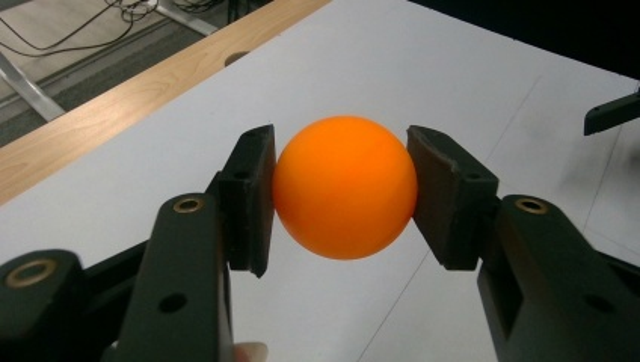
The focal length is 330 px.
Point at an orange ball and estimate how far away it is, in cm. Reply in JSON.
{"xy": [344, 181], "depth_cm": 9.1}
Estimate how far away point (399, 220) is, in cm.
9.7
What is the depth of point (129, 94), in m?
0.400
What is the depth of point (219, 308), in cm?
5.3
